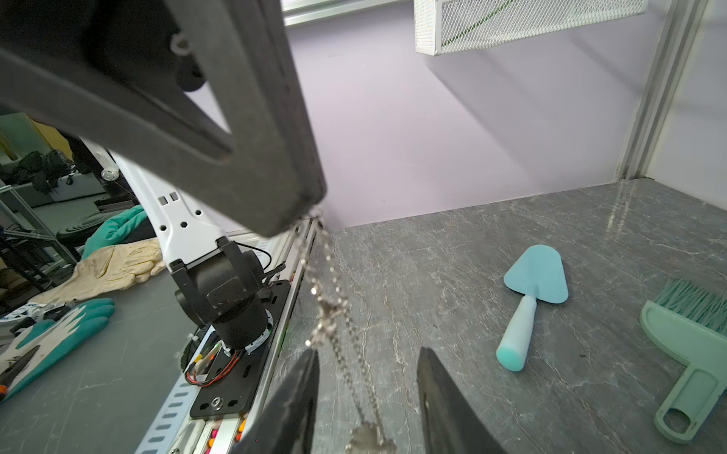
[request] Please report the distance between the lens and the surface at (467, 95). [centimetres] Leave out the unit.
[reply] 50.0
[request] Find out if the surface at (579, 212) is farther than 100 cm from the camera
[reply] No.
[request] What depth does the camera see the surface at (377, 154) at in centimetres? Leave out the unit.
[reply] 55.2
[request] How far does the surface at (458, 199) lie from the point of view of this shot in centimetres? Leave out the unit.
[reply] 60.0
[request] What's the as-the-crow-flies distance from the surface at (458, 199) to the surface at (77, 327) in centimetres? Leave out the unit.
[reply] 74.9
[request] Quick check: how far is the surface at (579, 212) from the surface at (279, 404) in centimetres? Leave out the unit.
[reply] 57.8
